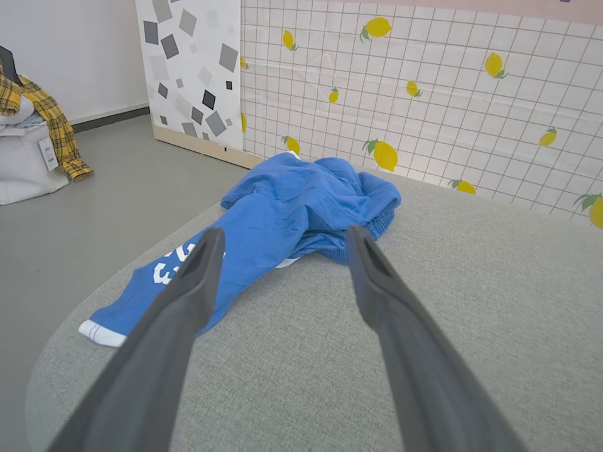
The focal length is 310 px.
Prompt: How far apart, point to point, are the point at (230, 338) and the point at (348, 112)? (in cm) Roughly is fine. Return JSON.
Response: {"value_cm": 90}

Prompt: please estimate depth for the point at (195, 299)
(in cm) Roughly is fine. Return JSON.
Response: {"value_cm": 8}

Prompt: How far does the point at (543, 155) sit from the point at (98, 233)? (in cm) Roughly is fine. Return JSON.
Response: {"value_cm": 128}

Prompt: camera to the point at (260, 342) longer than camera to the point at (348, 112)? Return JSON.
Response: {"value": false}

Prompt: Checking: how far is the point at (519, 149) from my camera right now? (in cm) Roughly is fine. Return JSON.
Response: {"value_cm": 85}

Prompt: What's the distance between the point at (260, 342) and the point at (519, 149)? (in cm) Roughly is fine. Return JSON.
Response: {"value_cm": 91}

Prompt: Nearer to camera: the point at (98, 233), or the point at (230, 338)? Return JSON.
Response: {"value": "point at (230, 338)"}

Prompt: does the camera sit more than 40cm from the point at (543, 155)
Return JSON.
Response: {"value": true}

